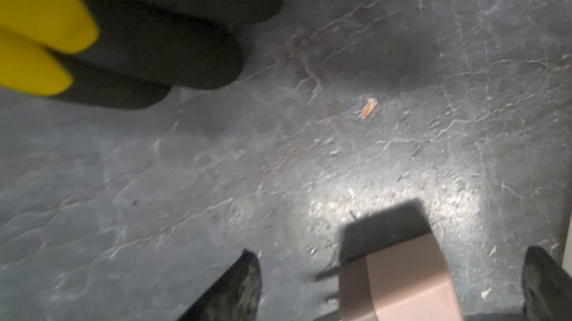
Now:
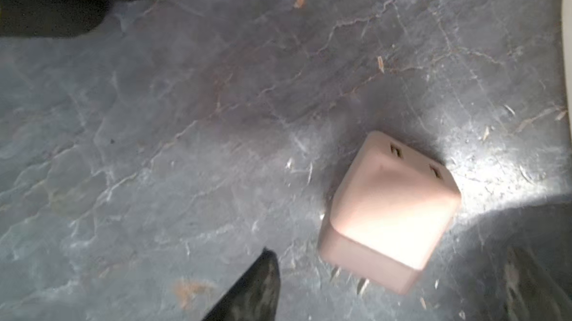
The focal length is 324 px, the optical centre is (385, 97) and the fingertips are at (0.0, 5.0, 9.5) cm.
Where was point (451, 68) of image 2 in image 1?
[479, 194]
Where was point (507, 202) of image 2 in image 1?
[493, 308]
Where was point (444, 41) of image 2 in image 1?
[480, 172]
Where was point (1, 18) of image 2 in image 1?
[71, 87]
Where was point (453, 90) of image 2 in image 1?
[476, 211]
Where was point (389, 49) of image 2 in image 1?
[433, 169]
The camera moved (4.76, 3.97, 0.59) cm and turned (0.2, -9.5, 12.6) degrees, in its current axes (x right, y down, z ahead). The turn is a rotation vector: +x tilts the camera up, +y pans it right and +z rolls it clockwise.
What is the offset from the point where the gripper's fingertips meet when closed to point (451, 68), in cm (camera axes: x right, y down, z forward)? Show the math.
Match in image 1: (479, 194)
Lens distortion: small
With the camera's turn undone = (479, 194) rotated by (-0.2, 9.5, -12.6) degrees = (562, 172)
Parallax in x = 562 − 451 = 111 px
Pixels from centre = 562 − 385 = 177 px
Depth = (focal length × move right − pixels from centre × move ahead) ÷ parallax = (324 × 4.76 − 177 × 0.59) ÷ 111 = (1542.24 − 104.43) ÷ 111 = 1437.81 ÷ 111 = 13.0 cm
Right of the camera = (x − centre x) × depth ÷ focal length = (451 − 385) × 13.0 ÷ 324 = 2.6 cm
Down from the camera = (y − centre y) × depth ÷ focal length = (68 − 97) × 13.0 ÷ 324 = -1.2 cm
From the fingertips = (right, down, depth) − fingertips = (2.6, -1.2, 13.0) − (0.0, 5.0, 9.5) = (2.6, -6.2, 3.5) cm
Between the fingers? no
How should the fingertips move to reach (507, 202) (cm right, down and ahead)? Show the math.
Match in image 1: (493, 308)
Lens distortion: small
With the camera's turn undone = (493, 308) rotated by (-0.2, 9.5, -12.6) degrees = (606, 291)
Parallax in x = 606 − 507 = 99 px
Pixels from centre = 606 − 385 = 221 px
Depth = (focal length × move right − pixels from centre × move ahead) ÷ parallax = (324 × 4.76 − 221 × 0.59) ÷ 99 = (1542.24 − 130.39) ÷ 99 = 1411.85 ÷ 99 = 14.3 cm
Right of the camera ≈ 5.3 cm
Down from the camera ≈ 4.3 cm
From the fingertips = (right, down, depth) − fingertips = (5.3, 4.3, 14.3) − (0.0, 5.0, 9.5) = (5.3, -0.7, 4.8) cm
Between the fingers? no
